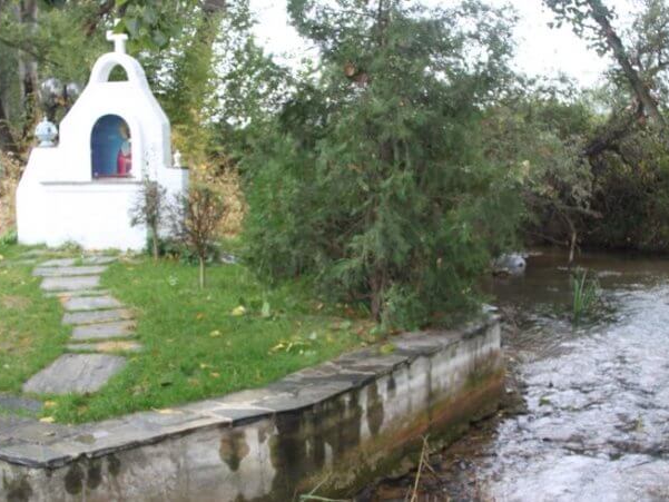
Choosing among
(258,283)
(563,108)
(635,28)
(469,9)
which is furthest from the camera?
(563,108)

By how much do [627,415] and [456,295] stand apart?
1.94 m

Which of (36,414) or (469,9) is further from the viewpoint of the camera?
(469,9)

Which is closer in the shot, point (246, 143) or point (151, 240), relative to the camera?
point (246, 143)

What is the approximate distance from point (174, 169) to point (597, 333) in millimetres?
6026

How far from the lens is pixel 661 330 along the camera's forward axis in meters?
11.1

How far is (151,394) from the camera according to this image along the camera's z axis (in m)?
5.30

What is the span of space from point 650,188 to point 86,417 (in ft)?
64.6

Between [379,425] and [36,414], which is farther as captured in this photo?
[379,425]

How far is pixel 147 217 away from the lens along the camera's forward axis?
1015 centimetres

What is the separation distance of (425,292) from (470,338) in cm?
61

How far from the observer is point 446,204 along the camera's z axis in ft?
23.8

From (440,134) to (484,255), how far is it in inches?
45.0

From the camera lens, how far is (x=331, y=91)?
7129mm

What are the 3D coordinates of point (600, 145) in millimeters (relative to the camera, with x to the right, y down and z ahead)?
(6269, -2492, 19384)

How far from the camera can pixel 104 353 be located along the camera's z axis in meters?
6.32

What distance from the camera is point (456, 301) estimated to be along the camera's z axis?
724 cm

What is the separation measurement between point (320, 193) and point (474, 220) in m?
1.34

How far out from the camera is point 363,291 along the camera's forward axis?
7600 mm

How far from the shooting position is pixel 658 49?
13.7 m

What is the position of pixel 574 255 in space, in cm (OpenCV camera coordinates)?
(605, 11, 2070)

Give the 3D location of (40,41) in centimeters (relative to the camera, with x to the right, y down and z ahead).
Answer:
(-627, -447, 1763)

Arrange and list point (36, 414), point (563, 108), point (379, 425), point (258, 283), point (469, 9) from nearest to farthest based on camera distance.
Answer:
1. point (36, 414)
2. point (379, 425)
3. point (469, 9)
4. point (258, 283)
5. point (563, 108)
